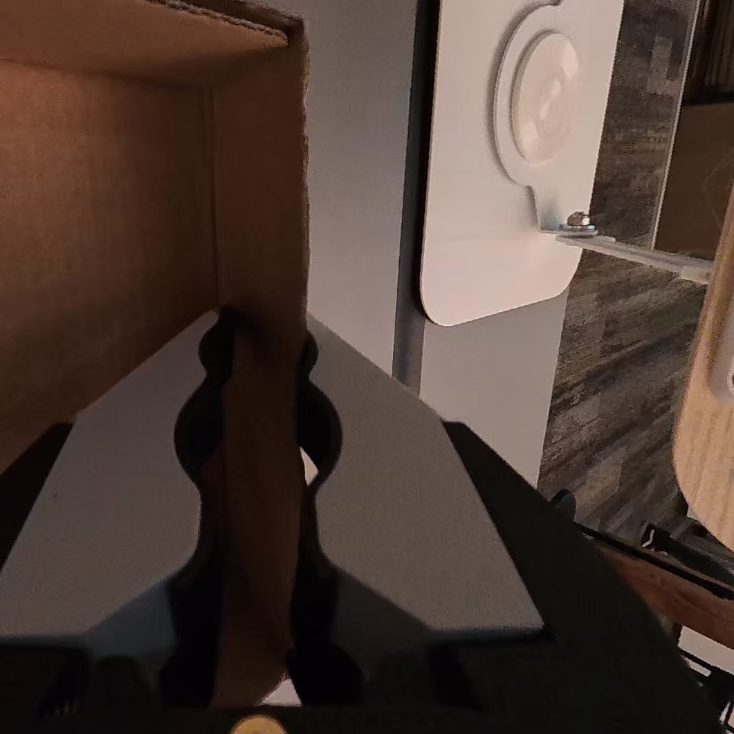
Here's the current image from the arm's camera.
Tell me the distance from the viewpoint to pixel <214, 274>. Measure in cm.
~14.6 cm
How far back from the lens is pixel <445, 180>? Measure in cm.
~27.8 cm
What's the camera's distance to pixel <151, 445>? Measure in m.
~0.086 m
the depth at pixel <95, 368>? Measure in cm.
~12.8 cm
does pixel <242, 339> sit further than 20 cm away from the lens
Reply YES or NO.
NO
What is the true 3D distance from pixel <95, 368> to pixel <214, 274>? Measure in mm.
~40 mm
